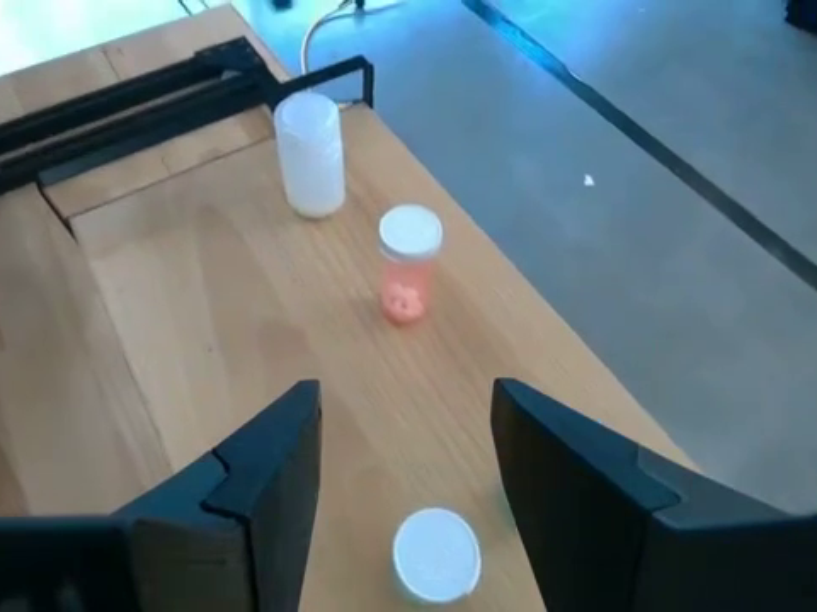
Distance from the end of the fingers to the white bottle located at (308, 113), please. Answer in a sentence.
The white bottle located at (308, 113) sits 0.198 meters from the gripper's fingertips.
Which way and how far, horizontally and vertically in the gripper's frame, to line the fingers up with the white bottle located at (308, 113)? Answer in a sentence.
Aligning the claw with the white bottle located at (308, 113) in gripper coordinates takes 0.038 meters to the left and 0.050 meters up.
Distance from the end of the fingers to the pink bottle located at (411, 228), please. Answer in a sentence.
The pink bottle located at (411, 228) sits 0.133 meters from the gripper's fingertips.
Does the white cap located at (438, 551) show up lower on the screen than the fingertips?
Yes.
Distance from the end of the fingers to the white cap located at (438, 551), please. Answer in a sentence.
The white cap located at (438, 551) sits 0.079 meters from the gripper's fingertips.
